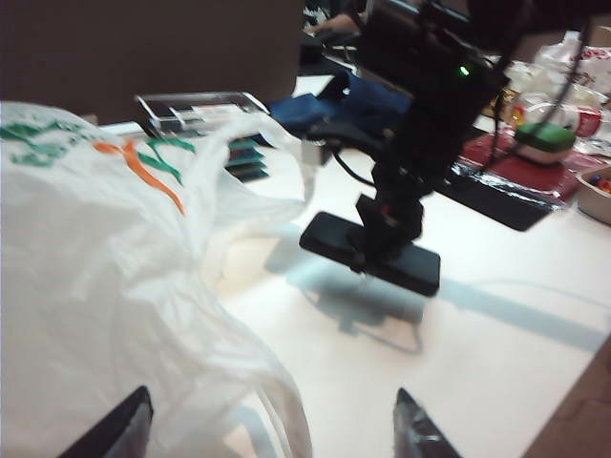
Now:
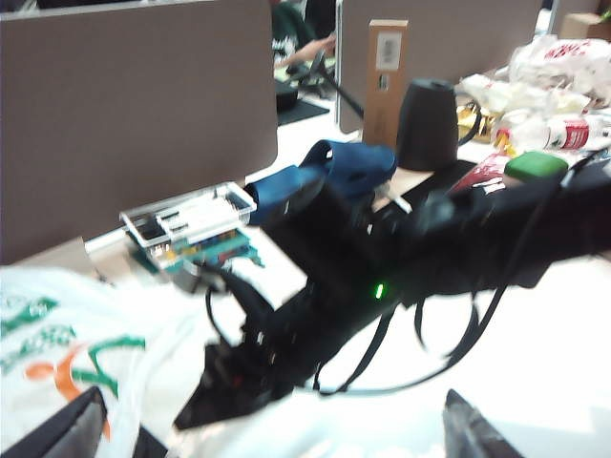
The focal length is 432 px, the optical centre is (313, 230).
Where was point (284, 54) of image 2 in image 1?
[314, 24]
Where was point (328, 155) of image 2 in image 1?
[344, 92]
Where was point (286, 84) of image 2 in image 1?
[313, 39]
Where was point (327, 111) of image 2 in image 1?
[350, 69]
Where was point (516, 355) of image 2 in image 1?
[496, 275]
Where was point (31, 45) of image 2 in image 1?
out of view
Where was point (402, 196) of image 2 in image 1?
hidden
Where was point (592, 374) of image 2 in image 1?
[568, 300]
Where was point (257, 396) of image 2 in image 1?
moved
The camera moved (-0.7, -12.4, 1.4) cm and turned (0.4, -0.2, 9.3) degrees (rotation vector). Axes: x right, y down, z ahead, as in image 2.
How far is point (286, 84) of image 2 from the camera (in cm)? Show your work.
Same point in image 1: (313, 39)
Lens distortion: small
With the camera's turn undone = (313, 39) rotated by (-0.4, 0.2, -9.3) degrees = (284, 45)
Parallax in y = 45 - 84 = -39 px
Pixels from centre = 45 - 230 = -185 px
Depth = (focal length * move down - pixels from centre * move ahead) / parallax = (432 * (-12.4) - (-185) * 1.4) / (-39) = (-5356.8 - (-259)) / (-39) = -5097.8 / (-39) = 130.7 cm
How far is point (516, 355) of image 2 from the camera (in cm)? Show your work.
Same point in image 1: (496, 275)
Lens distortion: small
With the camera's turn undone = (496, 275) rotated by (-0.4, 0.2, -9.3) degrees = (503, 248)
Parallax in y = 248 - 355 = -107 px
Pixels from centre = 248 - 230 = 18 px
Depth = (focal length * move down - pixels from centre * move ahead) / parallax = (432 * (-12.4) - 18 * 1.4) / (-107) = (-5356.8 - 25.2) / (-107) = -5382 / (-107) = 50.3 cm
